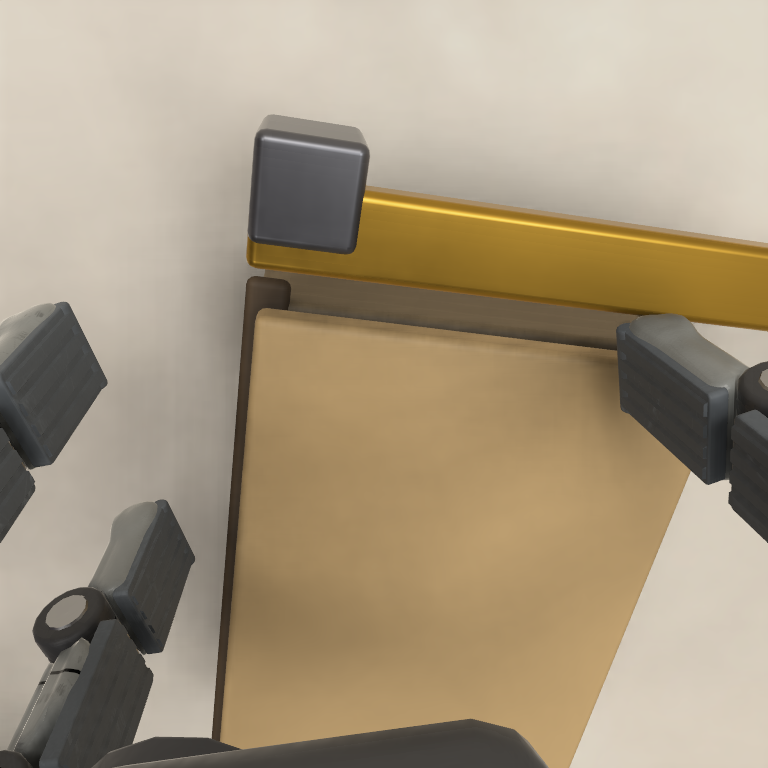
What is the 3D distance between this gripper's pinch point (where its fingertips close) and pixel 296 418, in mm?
23

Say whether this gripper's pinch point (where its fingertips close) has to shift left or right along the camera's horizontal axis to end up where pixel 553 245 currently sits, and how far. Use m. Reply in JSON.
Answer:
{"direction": "right", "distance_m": 0.030}

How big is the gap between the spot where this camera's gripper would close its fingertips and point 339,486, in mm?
29

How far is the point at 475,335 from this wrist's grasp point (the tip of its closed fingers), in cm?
2.5

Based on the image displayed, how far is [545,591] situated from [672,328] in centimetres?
8.7

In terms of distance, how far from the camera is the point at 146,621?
0.153 meters

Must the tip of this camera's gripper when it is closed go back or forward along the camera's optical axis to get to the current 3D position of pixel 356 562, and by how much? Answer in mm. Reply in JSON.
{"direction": "forward", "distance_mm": 27}

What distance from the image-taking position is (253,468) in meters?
0.167

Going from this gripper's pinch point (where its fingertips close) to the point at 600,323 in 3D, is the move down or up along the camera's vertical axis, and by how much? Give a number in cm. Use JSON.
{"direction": "up", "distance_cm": 2.0}

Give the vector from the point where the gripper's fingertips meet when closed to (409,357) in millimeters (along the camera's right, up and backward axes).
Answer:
(4, 10, -3)

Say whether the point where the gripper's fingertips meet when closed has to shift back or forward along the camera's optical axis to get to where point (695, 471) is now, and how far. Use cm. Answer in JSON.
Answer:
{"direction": "back", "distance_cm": 2.6}

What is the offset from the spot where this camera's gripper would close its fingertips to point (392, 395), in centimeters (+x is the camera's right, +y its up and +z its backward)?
(0.0, 0.2, -0.7)

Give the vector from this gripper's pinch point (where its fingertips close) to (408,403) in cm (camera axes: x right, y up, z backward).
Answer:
(0.4, 0.0, -0.8)

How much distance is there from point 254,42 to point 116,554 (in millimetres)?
129

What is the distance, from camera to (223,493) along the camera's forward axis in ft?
0.786

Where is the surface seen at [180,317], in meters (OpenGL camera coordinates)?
(-0.060, 0.020, -0.211)

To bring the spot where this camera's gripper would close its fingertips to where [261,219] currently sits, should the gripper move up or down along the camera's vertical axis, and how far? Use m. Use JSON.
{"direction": "up", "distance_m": 0.034}

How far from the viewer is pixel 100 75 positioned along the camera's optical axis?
0.180 meters

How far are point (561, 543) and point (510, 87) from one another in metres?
0.121

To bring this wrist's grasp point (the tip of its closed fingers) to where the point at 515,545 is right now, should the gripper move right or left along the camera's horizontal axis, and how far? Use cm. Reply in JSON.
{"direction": "right", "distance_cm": 3.2}
